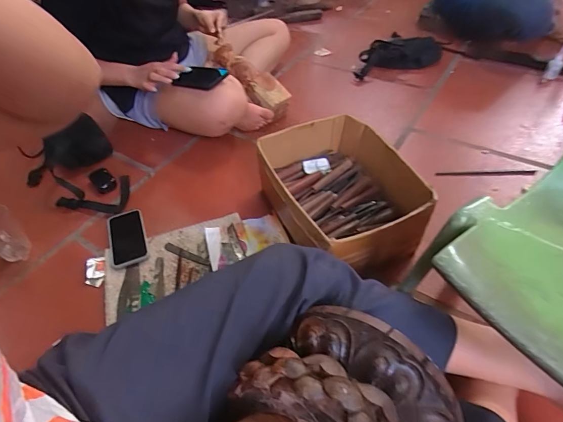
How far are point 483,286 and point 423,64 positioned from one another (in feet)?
3.466

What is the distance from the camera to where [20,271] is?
70.7 cm

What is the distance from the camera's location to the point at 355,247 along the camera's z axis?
599 millimetres

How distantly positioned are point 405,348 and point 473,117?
0.875m

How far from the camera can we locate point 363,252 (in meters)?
0.626

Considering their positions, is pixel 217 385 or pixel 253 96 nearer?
pixel 217 385

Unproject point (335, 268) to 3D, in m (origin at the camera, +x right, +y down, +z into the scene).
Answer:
(0.071, 0.077, 0.485)

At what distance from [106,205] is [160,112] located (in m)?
0.292

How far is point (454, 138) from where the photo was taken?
3.224 feet

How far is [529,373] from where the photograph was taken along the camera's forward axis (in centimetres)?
47.1

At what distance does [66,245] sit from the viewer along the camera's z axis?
29.84 inches

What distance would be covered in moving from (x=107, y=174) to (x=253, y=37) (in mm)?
674

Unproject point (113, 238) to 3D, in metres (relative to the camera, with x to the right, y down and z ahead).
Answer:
(-0.370, 0.059, 0.753)

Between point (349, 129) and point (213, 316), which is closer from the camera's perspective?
point (213, 316)

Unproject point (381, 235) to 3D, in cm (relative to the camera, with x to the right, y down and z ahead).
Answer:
(16.3, 4.0, 59.9)

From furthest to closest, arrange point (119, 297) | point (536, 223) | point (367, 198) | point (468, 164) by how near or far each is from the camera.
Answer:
point (468, 164) > point (367, 198) > point (119, 297) > point (536, 223)

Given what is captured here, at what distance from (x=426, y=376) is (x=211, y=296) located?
0.244 m

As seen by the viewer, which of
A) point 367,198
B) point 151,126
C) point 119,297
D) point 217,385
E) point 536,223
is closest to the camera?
point 217,385

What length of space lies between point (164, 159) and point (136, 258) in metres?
0.358

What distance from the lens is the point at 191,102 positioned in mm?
862

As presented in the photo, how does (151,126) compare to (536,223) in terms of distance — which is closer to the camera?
(536,223)

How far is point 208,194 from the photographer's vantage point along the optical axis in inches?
35.44

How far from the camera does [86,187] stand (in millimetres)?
858
